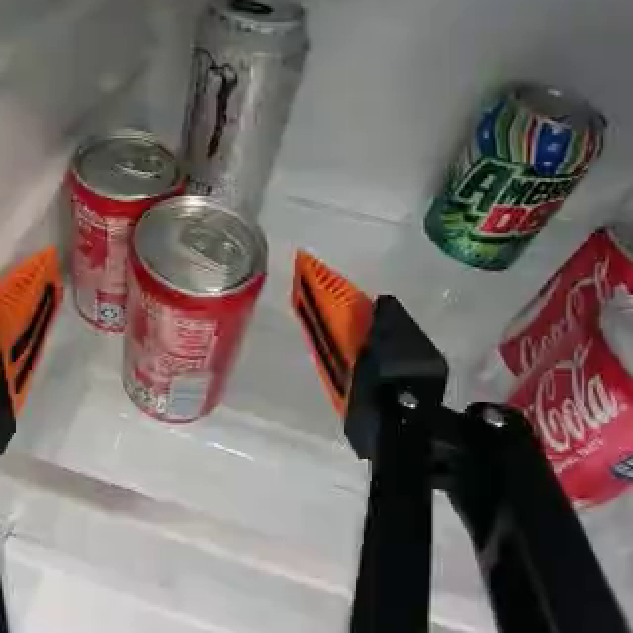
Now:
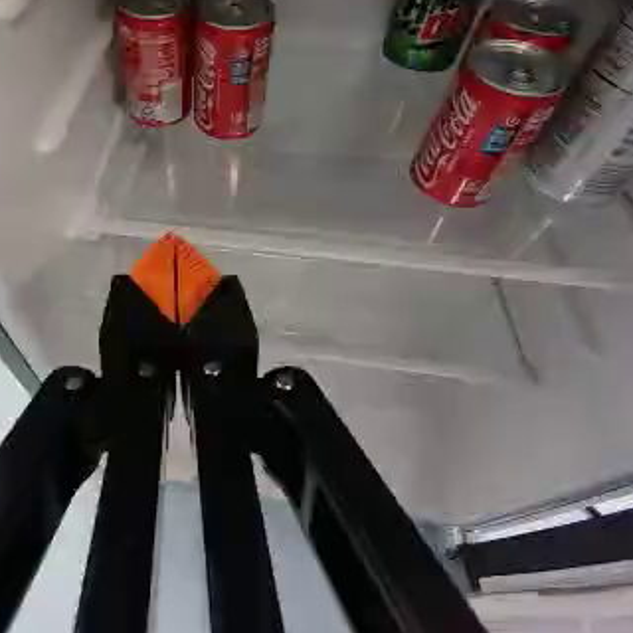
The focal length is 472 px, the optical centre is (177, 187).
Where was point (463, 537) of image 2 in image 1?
out of view
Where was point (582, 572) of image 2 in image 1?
out of view
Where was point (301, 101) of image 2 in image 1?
hidden
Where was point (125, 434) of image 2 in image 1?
on the gripper
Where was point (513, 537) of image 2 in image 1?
out of view
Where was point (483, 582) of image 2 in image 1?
out of view
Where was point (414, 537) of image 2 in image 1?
on the gripper
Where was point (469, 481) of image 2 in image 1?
out of view
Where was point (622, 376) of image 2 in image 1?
out of view
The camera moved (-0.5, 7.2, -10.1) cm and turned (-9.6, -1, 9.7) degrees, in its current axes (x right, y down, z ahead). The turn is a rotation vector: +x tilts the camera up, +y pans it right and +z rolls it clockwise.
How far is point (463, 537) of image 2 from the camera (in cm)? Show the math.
Same point in image 1: out of view, so can't triangulate
Depth by eye: about 50.8 cm
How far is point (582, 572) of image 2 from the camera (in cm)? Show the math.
Same point in image 1: out of view, so can't triangulate
Depth by eye: about 34.4 cm
